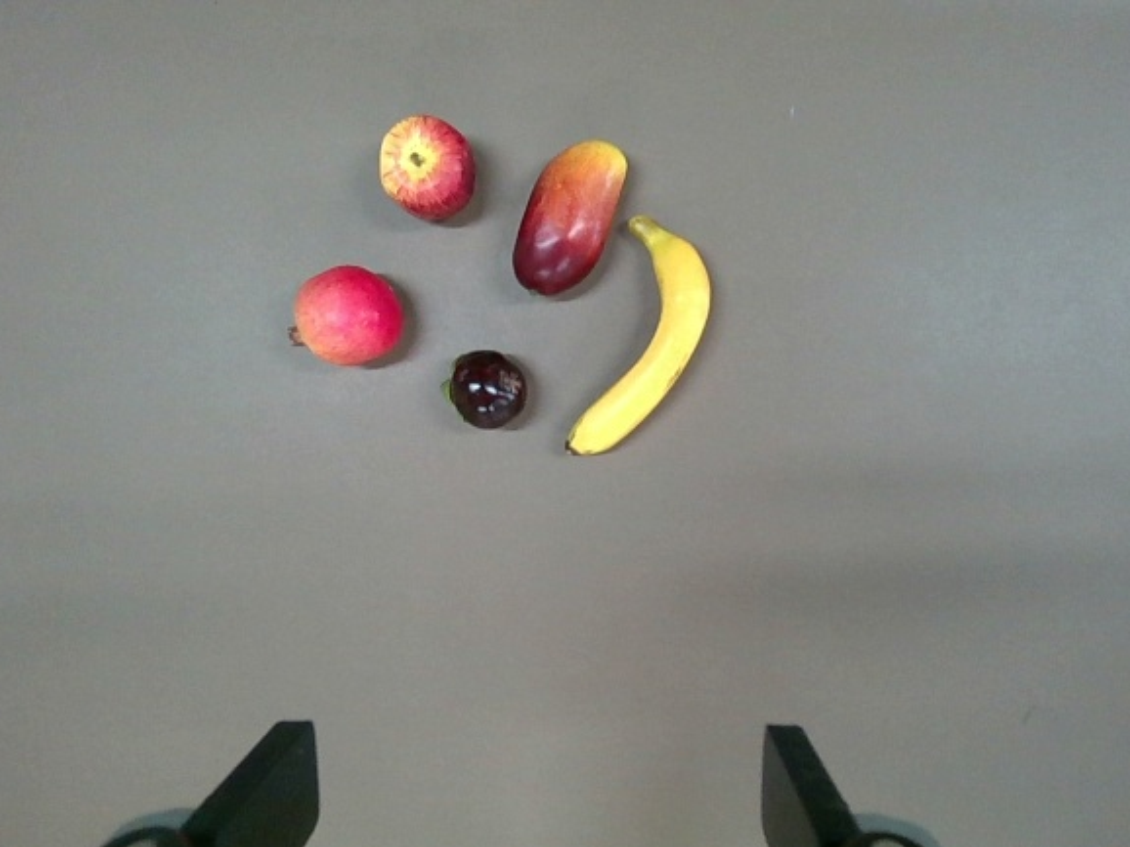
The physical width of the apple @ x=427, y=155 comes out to 6.7cm.
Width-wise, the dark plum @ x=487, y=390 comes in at 5.8cm.
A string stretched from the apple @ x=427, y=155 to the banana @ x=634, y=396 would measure 23.0cm.
